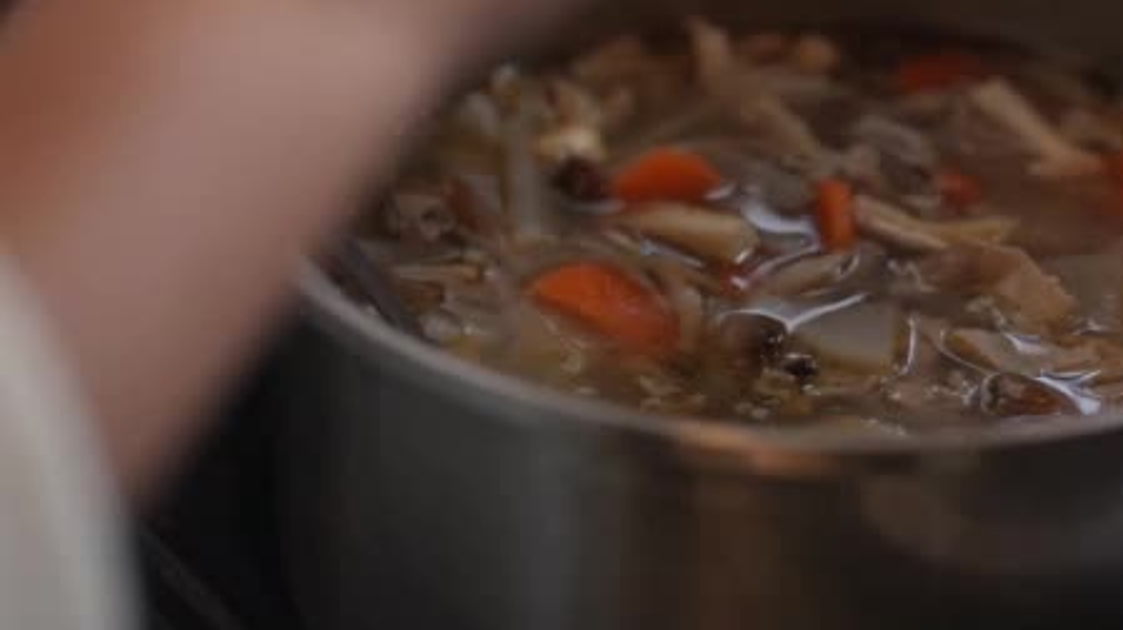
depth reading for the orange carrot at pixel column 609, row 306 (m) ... 0.586
